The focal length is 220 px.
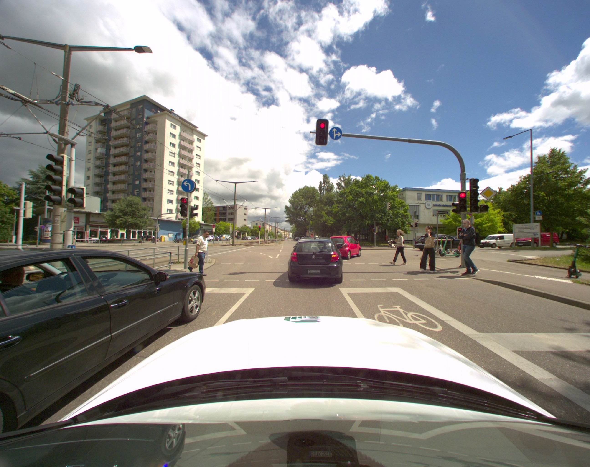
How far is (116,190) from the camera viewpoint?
66.7m

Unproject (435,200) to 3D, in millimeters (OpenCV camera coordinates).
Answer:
(26378, -6052, 42693)

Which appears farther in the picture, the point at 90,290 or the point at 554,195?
the point at 554,195

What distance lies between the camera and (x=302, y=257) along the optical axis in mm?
6475

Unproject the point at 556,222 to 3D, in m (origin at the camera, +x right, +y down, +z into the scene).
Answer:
(21.12, -0.77, 18.13)

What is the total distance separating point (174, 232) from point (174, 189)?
1311 cm

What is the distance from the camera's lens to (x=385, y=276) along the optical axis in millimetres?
7674

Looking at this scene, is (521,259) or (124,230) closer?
(521,259)

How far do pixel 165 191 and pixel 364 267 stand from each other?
2673 inches

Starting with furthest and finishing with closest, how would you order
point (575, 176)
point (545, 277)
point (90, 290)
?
point (575, 176) > point (545, 277) > point (90, 290)

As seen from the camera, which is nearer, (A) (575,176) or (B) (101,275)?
(B) (101,275)

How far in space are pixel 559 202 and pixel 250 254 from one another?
25.3 metres

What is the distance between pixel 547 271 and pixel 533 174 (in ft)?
51.9

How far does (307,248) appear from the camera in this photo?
7.99 meters

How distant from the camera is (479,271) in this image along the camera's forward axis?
7.53m

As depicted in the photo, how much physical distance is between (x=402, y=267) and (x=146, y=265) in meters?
9.42

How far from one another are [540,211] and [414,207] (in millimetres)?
23324

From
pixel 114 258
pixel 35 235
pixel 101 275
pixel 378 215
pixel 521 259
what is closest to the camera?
pixel 114 258

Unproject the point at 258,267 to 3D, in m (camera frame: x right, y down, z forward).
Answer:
(-1.88, 1.61, 10.24)

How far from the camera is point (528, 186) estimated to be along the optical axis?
19649mm

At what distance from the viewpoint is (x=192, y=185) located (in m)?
9.67

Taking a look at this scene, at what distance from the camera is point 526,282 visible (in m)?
6.06

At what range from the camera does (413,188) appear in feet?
137
